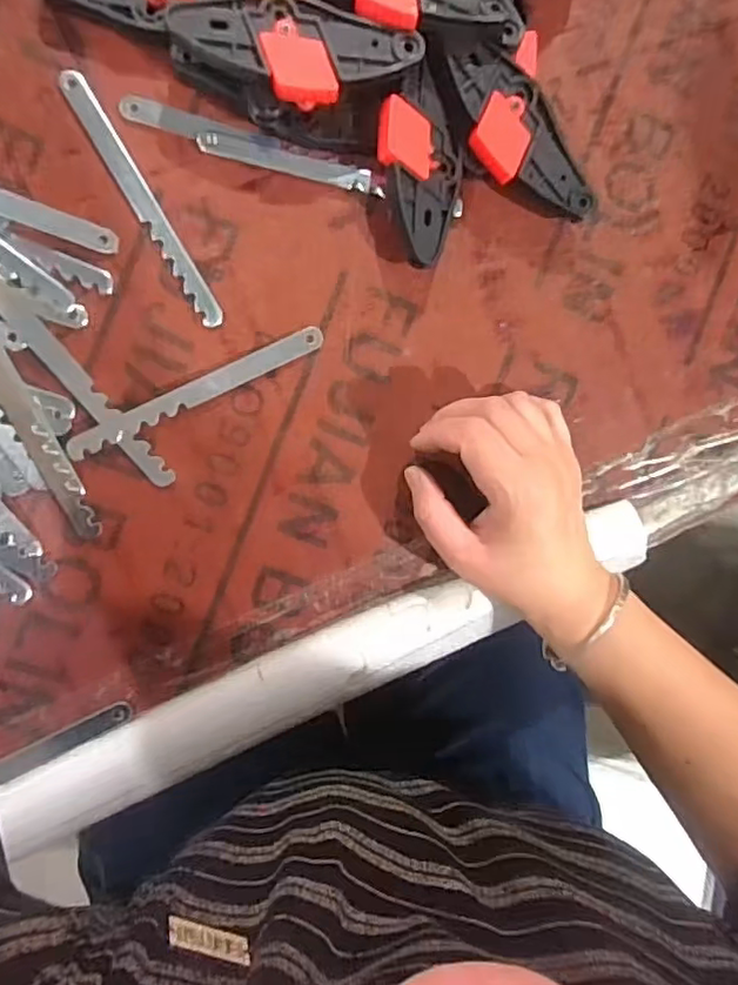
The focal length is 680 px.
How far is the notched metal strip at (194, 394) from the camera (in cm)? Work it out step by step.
Endpoints: (68, 455), (323, 337)
Physical size ≈ 15.2 cm
Size in pixels = √((323 - 68)² + (455 - 337)²) = 281 px
Depth = focal length × physical size / size in pixels = 680 × 15.2 / 281 = 36.8 cm
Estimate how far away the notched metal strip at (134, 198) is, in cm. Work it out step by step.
Endpoints: (65, 70), (217, 328)
Physical size ≈ 16.0 cm
Size in pixels = √((217 - 65)² + (328 - 70)²) = 299 px
Depth = focal length × physical size / size in pixels = 680 × 16.0 / 299 = 36.4 cm
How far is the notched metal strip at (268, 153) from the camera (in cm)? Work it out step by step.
Endpoints: (118, 108), (385, 191)
Physical size ≈ 15.3 cm
Size in pixels = √((385 - 118)² + (191 - 108)²) = 280 px
Depth = focal length × physical size / size in pixels = 680 × 15.3 / 280 = 37.2 cm
